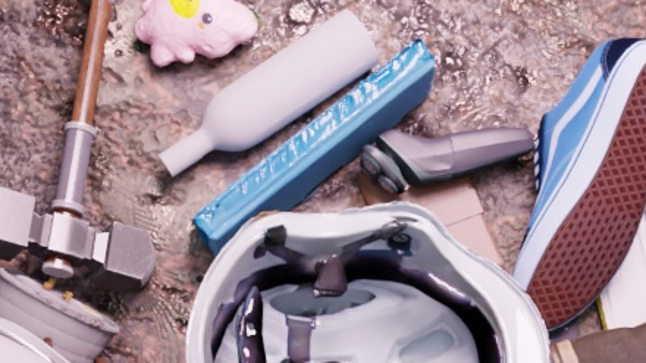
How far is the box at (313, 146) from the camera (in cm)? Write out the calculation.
Edge pixels: (204, 243), (434, 56)
True size ~ 23.8 cm
Size in pixels = sqrt((434 - 204)**2 + (243 - 56)**2) = 296 px
Focal length ~ 1350 px
Distance = focal length * true size / size in pixels = 1350 * 23.8 / 296 = 108.5 cm
